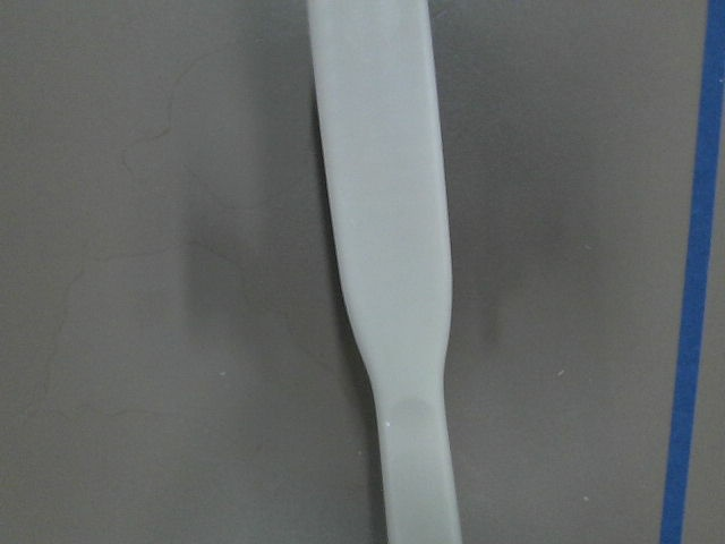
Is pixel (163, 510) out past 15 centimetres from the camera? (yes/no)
Yes
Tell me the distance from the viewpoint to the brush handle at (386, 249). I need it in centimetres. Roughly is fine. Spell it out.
Eighteen centimetres
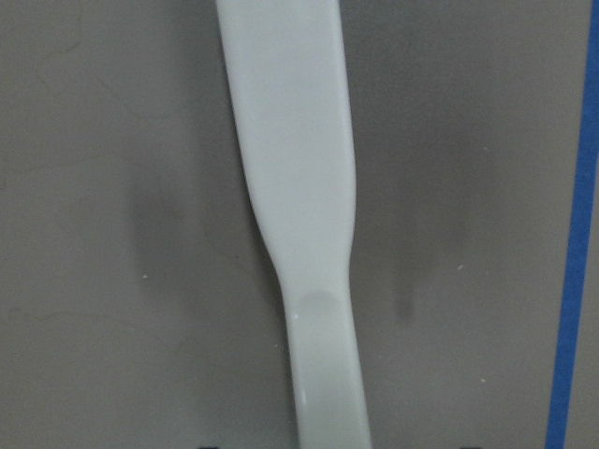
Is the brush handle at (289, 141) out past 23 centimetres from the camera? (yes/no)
No
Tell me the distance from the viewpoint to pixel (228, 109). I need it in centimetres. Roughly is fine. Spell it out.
Nineteen centimetres
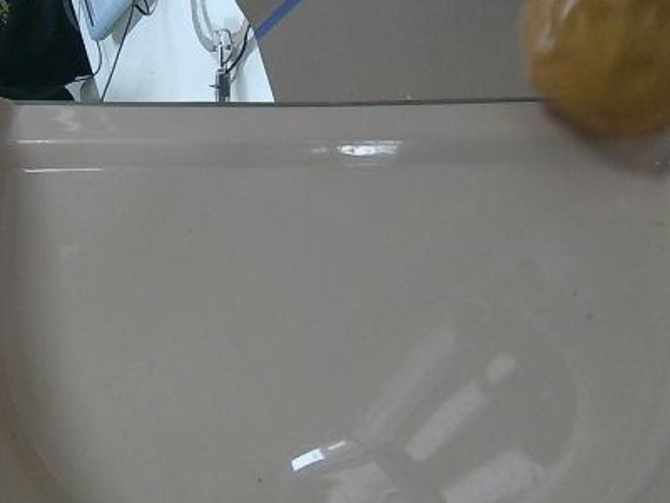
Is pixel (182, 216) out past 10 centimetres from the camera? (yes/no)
Yes
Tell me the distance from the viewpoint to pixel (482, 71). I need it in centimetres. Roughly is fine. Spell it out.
Fifty-five centimetres
